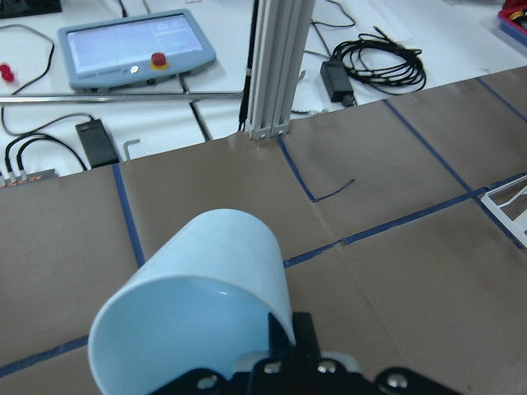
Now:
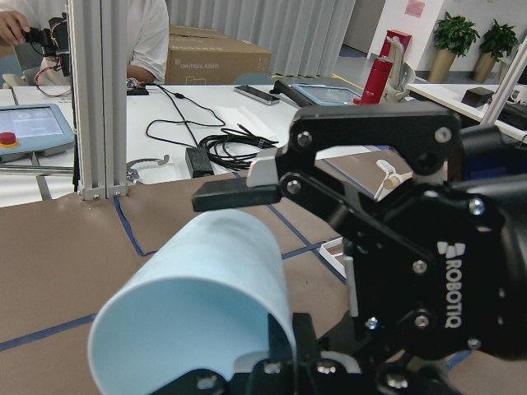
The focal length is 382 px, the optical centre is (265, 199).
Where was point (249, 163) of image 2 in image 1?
[387, 79]
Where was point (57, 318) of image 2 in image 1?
hidden
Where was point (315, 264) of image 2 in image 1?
[480, 216]
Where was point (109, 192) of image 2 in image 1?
[274, 130]
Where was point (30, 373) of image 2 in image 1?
hidden
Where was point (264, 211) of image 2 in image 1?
[419, 150]
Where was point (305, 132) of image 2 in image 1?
moved
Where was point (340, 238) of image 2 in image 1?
[506, 184]
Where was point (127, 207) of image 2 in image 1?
[291, 147]
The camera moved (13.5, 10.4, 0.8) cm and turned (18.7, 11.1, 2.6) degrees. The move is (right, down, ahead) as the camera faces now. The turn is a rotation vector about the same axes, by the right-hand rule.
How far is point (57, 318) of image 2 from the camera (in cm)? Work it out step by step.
Match in image 1: hidden, so can't triangulate
Depth ≈ 41.1 cm
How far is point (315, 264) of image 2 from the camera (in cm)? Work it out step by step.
Match in image 1: (480, 216)
Lens distortion: small
With the camera's turn undone = (480, 216) rotated by (-18.7, -11.1, -2.6) degrees = (404, 332)
Disparity in x = 404 - 315 = 89 px
Pixels from centre = 404 - 265 = 139 px
Depth = (focal length · move right - pixels from centre · move ahead) / disparity = (382 · 13.5 - 139 · 0.8) / 89 = (5157 - 111.2) / 89 = 5045.8 / 89 = 56.7 cm
